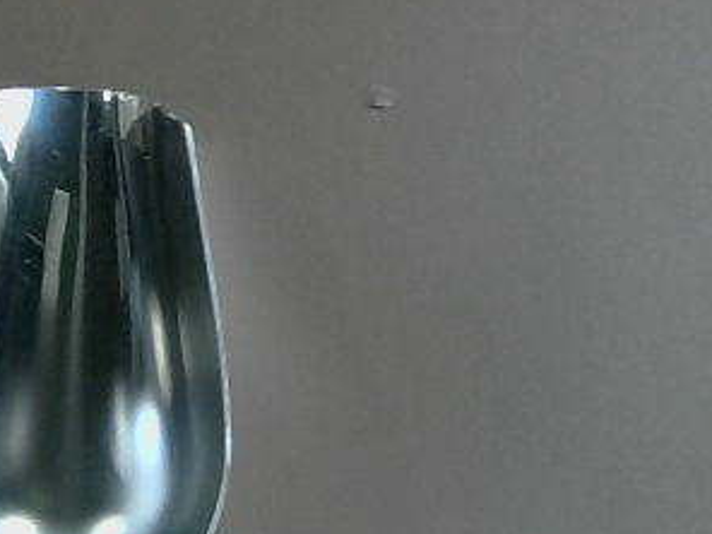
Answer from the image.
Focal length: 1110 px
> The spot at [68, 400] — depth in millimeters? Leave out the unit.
301
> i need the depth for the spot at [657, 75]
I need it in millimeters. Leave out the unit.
322
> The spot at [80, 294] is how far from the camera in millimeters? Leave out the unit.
303
